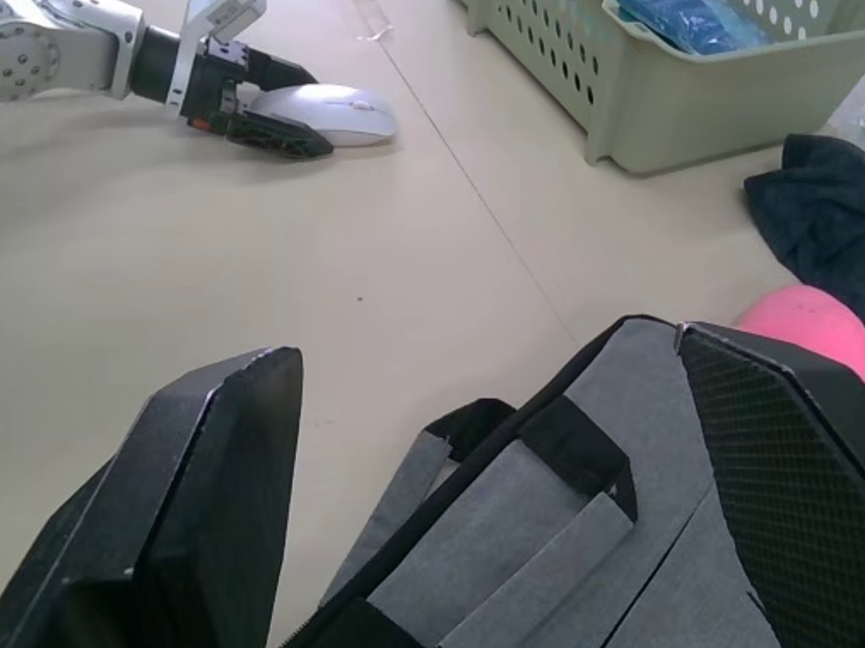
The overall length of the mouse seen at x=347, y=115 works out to 10.4 cm.
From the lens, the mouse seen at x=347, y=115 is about 49.5 cm away.
